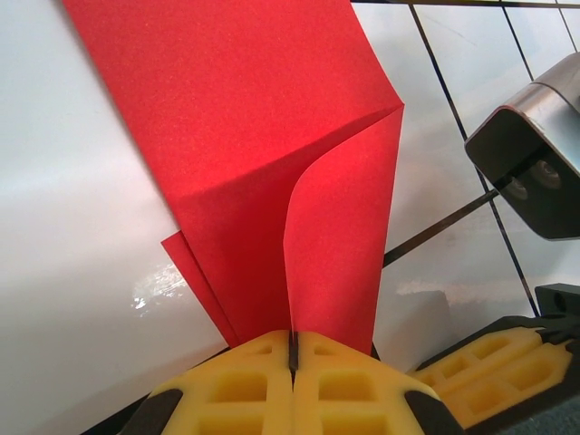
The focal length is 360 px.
Find the real distance, not the image one, between the point at <304, 81> and the point at <314, 363>. (in m) -> Looks like 0.090m.
In this photo, does the point at <304, 81> lie less than 0.23m from the point the shot was taken from? (Y/N) -> Y
Quick sanity check: the point at <420, 92> more than 0.3m out from the camera? (Y/N) -> N
Estimate depth: the point at <314, 363>. (in m) -> About 0.073m.
Seen from the camera, which is farther off, the point at <516, 84> or the point at <418, 267>? -> The point at <516, 84>, I'd say.
Distance of the point at <438, 197> from the lens? (in m) -> Depth: 0.148m.
I'm wondering how far the point at <180, 27> is from the point at <420, 92>. (in m) -> The distance is about 0.105m.
